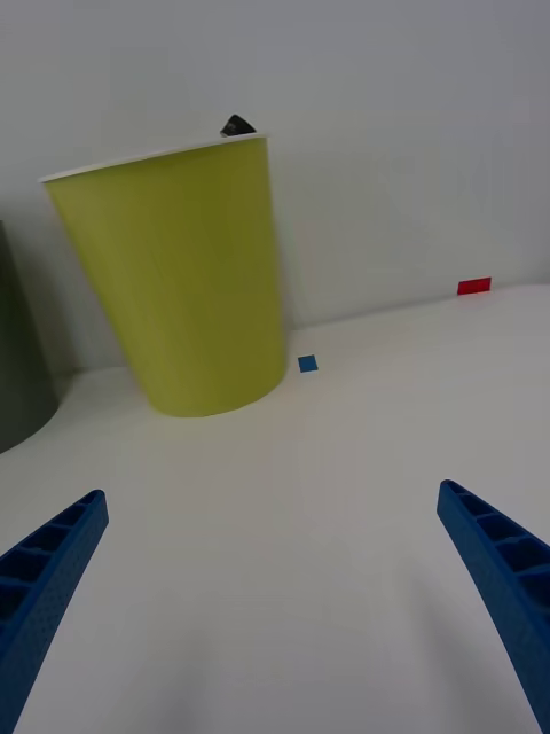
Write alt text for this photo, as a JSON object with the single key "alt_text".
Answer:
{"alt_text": "A yellow-green container on a white surface against a pale wall, with two blue gripper fingers in the foreground."}
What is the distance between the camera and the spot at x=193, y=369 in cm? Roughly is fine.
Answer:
41 centimeters.
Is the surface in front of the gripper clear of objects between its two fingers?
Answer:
Yes, it's clear.
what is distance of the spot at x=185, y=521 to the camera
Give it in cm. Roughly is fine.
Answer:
31 centimeters.
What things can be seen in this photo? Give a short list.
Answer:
Yellow-green container, part of a dark gray object, blue square, red rectangle, small black object, two blue gripper fingers, white surface and wall
